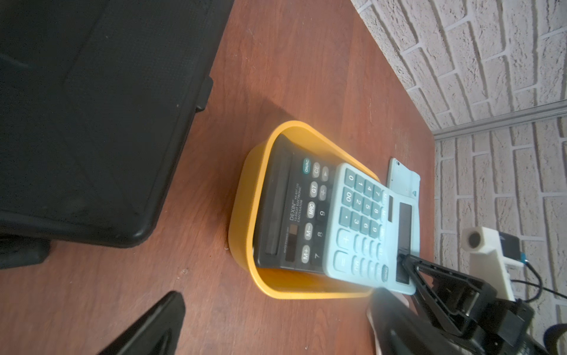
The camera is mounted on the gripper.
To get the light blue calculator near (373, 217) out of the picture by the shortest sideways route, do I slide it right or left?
Right
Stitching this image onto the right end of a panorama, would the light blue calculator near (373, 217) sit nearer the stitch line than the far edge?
No
